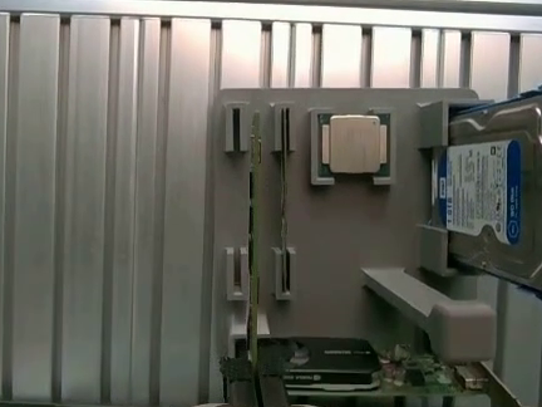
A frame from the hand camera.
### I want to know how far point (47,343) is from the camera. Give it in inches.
15.0 inches

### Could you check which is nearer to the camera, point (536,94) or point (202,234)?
point (536,94)

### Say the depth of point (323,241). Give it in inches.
15.5 inches

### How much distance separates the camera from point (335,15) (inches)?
15.5 inches

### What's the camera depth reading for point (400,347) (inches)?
14.8 inches

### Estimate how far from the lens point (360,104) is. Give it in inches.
15.4 inches

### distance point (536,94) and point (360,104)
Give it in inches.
5.5 inches

